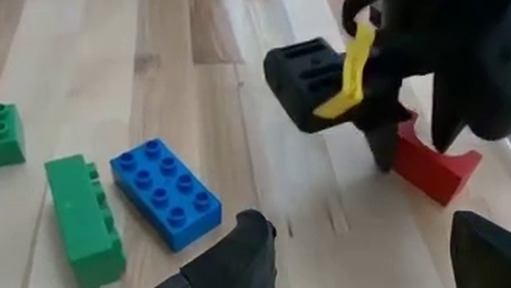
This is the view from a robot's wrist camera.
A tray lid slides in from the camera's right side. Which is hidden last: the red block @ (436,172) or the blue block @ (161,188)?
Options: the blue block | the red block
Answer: the blue block
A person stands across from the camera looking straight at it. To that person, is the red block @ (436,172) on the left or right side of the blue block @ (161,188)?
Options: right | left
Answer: left
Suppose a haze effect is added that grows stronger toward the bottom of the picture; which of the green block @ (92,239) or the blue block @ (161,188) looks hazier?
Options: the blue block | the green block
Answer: the green block
